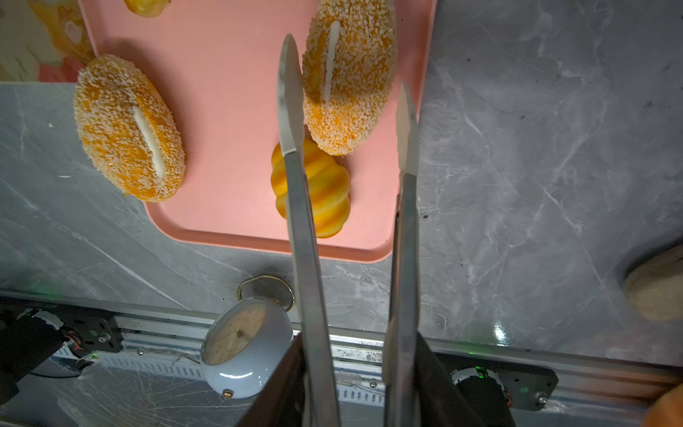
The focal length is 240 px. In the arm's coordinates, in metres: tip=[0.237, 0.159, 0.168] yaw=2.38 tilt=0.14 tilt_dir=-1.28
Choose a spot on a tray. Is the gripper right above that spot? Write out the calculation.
Tray: at (205, 51)
Spot straight below the gripper: (374, 196)
Offset right in the image: about -0.143 m
Offset up in the image: about 0.118 m
Image right, in the arm's axes = (cos(yaw), sin(yaw)) = (cos(2.38), sin(2.38)) = (-0.724, 0.690)
Image up, in the arm's axes = (-sin(yaw), cos(yaw)) = (-0.690, -0.724)
Move = offset right * image right + offset up * image up = -0.143 * (-0.724, 0.690) + 0.118 * (-0.690, -0.724) = (0.022, -0.184) m
New position = tip + move = (0.237, 0.159) + (0.022, -0.184) = (0.259, -0.025) m
Length of the move = sqrt(0.022^2 + (-0.184)^2) = 0.185 m
Lined up (within 0.02 m)? 0.185 >= 0.02, so no
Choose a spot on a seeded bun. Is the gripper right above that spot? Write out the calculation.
Seeded bun: at (143, 165)
Spot straight below the gripper: (374, 196)
Offset right in the image: about -0.187 m
Offset up in the image: about 0.036 m
Image right, in the arm's axes = (cos(yaw), sin(yaw)) = (cos(2.38), sin(2.38)) = (-0.724, 0.690)
Image up, in the arm's axes = (-sin(yaw), cos(yaw)) = (-0.690, -0.724)
Move = offset right * image right + offset up * image up = -0.187 * (-0.724, 0.690) + 0.036 * (-0.690, -0.724) = (0.111, -0.155) m
New position = tip + move = (0.237, 0.159) + (0.111, -0.155) = (0.348, 0.004) m
Length of the move = sqrt(0.111^2 + (-0.155)^2) = 0.191 m
Lined up (within 0.02 m)? 0.191 >= 0.02, so no
